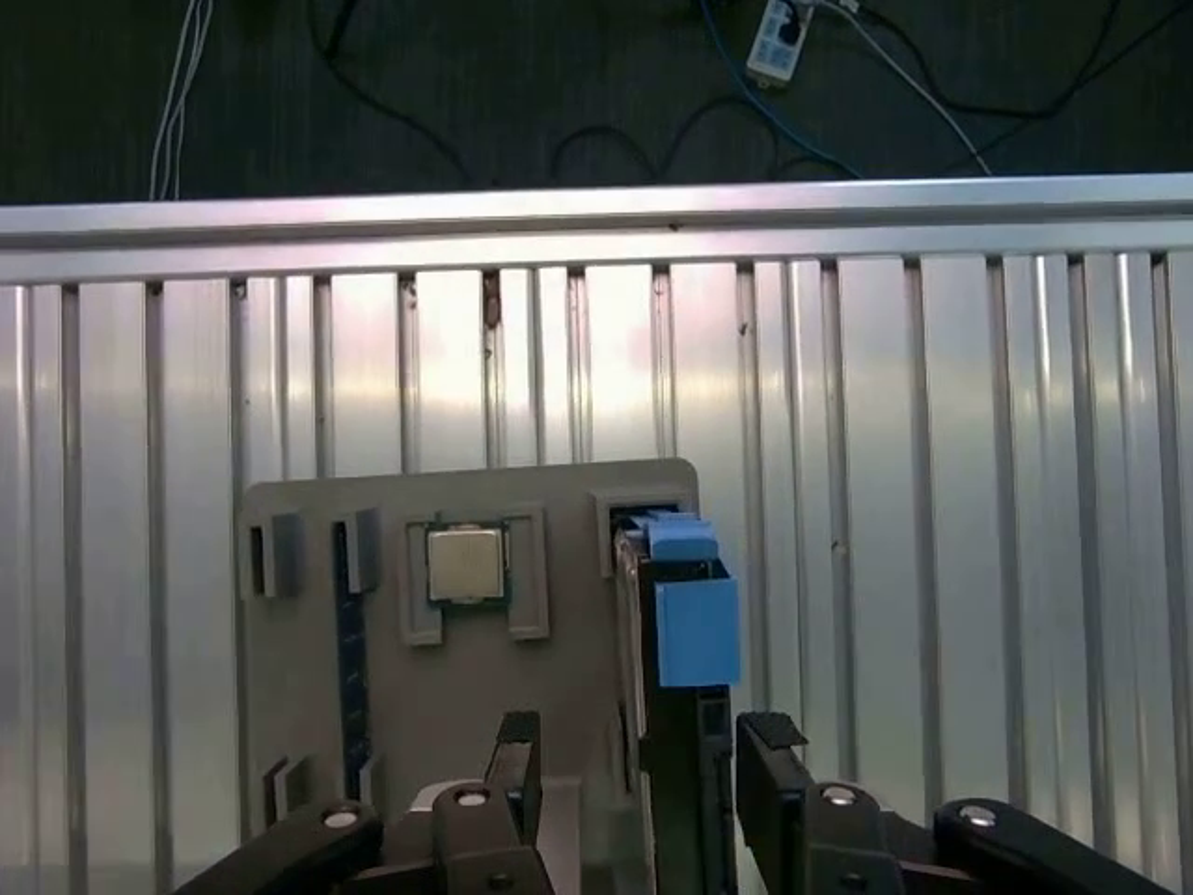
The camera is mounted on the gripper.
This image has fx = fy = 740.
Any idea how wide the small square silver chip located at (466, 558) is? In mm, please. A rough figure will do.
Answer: 33 mm
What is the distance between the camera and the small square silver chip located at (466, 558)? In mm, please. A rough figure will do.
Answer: 322 mm
